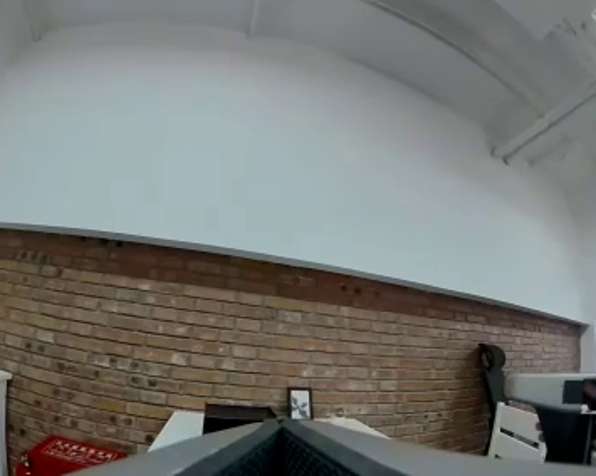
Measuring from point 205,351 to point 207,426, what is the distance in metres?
0.358

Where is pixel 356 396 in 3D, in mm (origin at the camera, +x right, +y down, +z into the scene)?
(290, 725, 1020)

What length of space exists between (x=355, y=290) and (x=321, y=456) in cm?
121.0

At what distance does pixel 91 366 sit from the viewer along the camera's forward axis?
74.8 centimetres

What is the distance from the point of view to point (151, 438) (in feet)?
2.317

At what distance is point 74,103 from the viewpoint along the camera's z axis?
1.049 meters

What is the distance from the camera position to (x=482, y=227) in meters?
1.555

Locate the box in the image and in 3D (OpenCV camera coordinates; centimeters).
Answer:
[229,419], at (-20.8, 55.9, 63.3)

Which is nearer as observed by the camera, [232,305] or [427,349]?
[232,305]

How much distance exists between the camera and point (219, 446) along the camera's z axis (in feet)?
0.229

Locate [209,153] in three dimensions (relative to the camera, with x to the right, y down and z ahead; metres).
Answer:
(-0.402, -0.403, 1.131)

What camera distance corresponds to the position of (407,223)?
1320 mm

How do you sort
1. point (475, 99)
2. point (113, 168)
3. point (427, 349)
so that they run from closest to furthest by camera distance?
point (113, 168) → point (427, 349) → point (475, 99)

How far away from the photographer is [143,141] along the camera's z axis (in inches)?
41.89

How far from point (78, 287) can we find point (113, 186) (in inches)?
18.48

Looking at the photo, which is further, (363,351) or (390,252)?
(390,252)

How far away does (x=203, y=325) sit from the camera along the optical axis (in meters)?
0.961

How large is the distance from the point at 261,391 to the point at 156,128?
1317 mm
